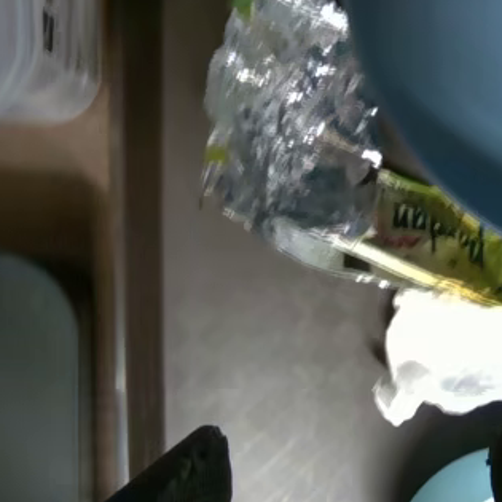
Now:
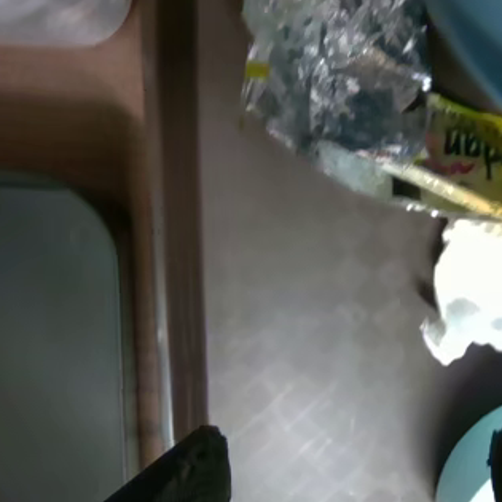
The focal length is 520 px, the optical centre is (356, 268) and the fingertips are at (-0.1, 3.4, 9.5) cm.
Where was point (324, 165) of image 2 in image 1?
[279, 240]
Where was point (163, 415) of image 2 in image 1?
[119, 473]
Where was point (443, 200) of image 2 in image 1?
[389, 273]
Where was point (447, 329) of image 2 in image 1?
[397, 390]
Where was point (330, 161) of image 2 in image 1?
[285, 236]
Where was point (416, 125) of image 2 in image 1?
[367, 199]
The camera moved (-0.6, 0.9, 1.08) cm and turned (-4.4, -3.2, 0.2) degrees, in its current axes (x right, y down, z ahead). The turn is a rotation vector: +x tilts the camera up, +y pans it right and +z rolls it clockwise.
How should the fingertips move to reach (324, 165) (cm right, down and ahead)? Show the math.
Match in image 1: (279, 240)
Lens distortion: small
With the camera's turn undone = (279, 240) rotated by (4.4, 3.2, -0.2) degrees = (308, 200)
Disparity in y = 200 - 165 = 35 px
Pixels from centre = 200 - 268 = -68 px
Depth = (focal length * move down - pixels from centre * move ahead) / disparity = (520 * 0.9 - (-68) * 1.08) / 35 = (468 - (-73.44)) / 35 = 541.44 / 35 = 15.5 cm
Right of the camera = (x - centre x) * depth / focal length = (324 - 356) * 15.5 / 520 = -1.0 cm
Down from the camera = (y - centre y) * depth / focal length = (165 - 268) * 15.5 / 520 = -3.1 cm
Offset = (right, down, depth) - fingertips = (-1.0, -3.1, 15.5) - (-0.1, 3.4, 9.5) = (-0.9, -6.5, 6.0) cm
Between the fingers? no
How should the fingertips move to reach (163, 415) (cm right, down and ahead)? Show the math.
Match in image 1: (119, 473)
Lens distortion: small, but the parallax is too slight for a reliable depth
Estimated depth ≈ 19.9 cm
Right of the camera = (x - centre x) * depth / focal length = (163 - 356) * 19.9 / 520 = -7.4 cm
Down from the camera = (y - centre y) * depth / focal length = (415 - 268) * 19.9 / 520 = 5.6 cm
Offset = (right, down, depth) - fingertips = (-7.4, 5.6, 19.9) - (-0.1, 3.4, 9.5) = (-7.3, 2.2, 10.4) cm
Between the fingers? no
